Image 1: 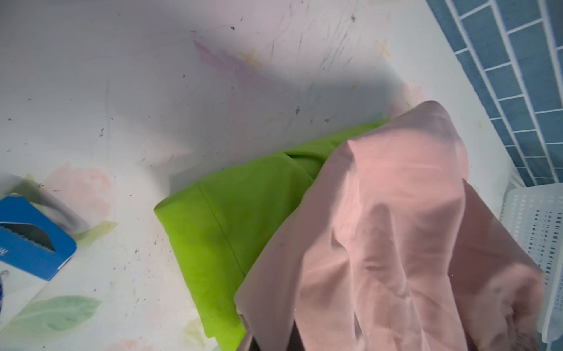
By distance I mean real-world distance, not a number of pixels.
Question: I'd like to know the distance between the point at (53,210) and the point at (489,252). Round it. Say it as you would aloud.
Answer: thirty-seven centimetres

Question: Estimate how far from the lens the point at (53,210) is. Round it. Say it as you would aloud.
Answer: fourteen centimetres

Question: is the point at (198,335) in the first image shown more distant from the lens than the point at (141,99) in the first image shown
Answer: yes

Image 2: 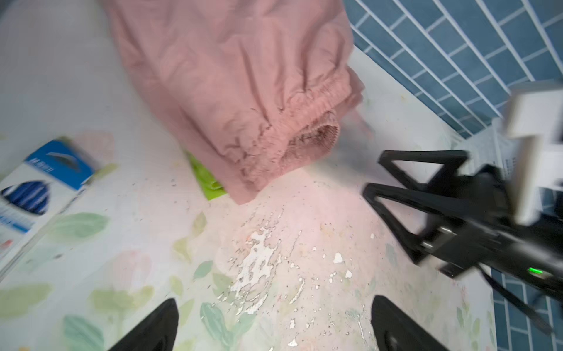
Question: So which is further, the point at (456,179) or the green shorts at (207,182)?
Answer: the green shorts at (207,182)

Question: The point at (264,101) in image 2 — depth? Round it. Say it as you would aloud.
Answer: twenty-two centimetres

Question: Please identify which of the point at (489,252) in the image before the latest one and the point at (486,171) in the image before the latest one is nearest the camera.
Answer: the point at (489,252) in the image before the latest one

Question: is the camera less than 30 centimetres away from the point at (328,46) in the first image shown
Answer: yes

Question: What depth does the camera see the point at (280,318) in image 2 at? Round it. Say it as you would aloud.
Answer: twenty-nine centimetres

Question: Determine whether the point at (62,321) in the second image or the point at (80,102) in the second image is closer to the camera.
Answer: the point at (62,321) in the second image

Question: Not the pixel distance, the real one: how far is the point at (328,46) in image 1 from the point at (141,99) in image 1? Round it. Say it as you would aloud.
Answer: twenty centimetres

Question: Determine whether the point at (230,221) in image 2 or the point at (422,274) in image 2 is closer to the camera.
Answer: the point at (230,221) in image 2

